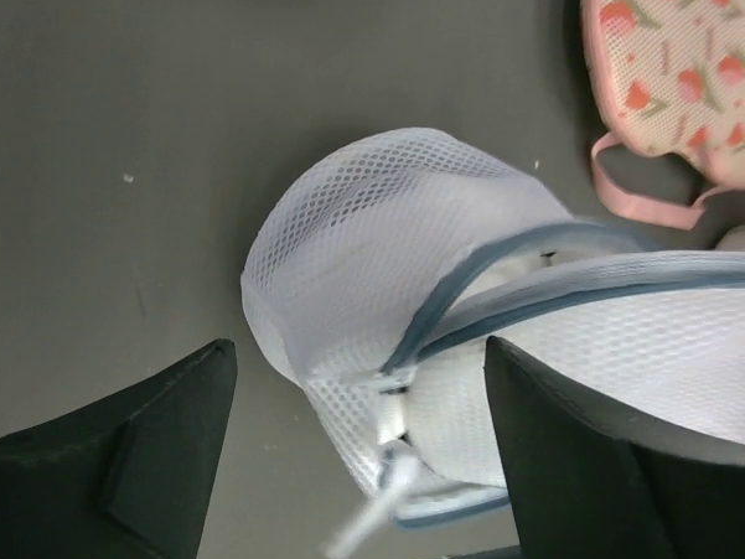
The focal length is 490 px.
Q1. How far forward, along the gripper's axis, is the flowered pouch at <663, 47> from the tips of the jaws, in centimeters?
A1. Roughly 26.4 centimeters.

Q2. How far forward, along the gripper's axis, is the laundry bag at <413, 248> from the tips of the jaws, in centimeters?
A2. Roughly 4.8 centimeters.

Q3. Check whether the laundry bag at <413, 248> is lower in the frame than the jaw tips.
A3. No.

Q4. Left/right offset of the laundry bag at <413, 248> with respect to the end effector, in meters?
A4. Should be 0.021 meters to the right.

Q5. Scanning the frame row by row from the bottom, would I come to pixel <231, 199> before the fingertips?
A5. No.

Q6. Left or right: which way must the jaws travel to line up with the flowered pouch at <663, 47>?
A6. Hmm, right.

